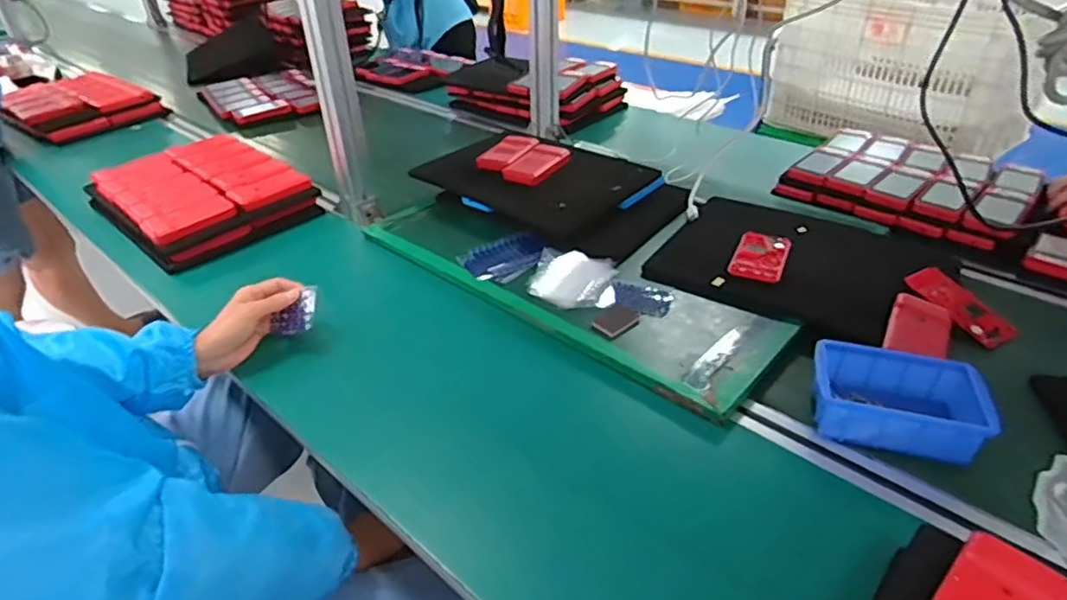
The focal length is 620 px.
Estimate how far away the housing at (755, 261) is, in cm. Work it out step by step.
Edges: (733, 251), (786, 262)
Real span ≈ 7.1 cm
Span in the image = sqrt((786 - 733)^2 + (262 - 251)^2) = 54 px
Distance = focal length * real span / span in the image = 620 * 7.1 / 54 = 81.5 cm
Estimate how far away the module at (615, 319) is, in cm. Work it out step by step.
Edges: (597, 332), (633, 310)
Real span ≈ 5.0 cm
Span in the image = sqrt((633 - 597)^2 + (332 - 310)^2) = 42 px
Distance = focal length * real span / span in the image = 620 * 5.0 / 42 = 73.8 cm
